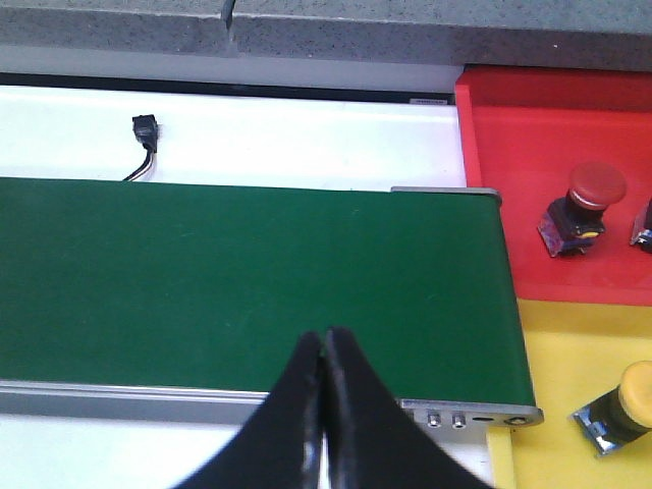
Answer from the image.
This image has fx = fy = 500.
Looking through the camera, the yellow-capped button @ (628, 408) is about 27 centimeters away.
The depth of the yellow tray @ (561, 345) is 36 centimeters.
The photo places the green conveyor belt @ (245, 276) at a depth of 32 centimeters.
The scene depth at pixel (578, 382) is 35 centimeters.
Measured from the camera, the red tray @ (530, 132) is 48 centimeters away.
